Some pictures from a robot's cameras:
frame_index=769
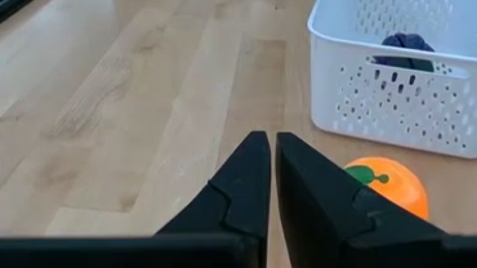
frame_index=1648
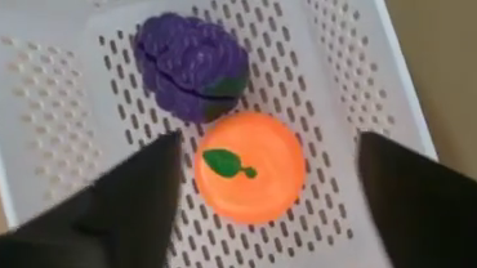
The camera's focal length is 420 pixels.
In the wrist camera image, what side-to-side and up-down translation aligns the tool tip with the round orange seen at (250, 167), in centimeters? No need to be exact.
0 cm to the left / 4 cm down.
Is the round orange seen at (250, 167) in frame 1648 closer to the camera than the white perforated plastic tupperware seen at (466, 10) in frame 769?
Yes.
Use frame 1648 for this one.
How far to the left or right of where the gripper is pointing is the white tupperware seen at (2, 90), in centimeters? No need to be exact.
10 cm to the left.
